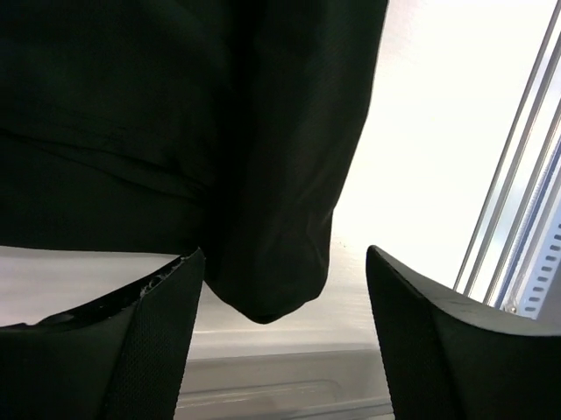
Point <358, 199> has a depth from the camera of 24.2 cm.
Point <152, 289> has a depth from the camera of 9.6 cm.
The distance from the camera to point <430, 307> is 8.3 cm.
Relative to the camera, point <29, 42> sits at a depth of 15.2 cm.
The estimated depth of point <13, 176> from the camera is 16.1 cm.
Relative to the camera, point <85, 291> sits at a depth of 19.0 cm.
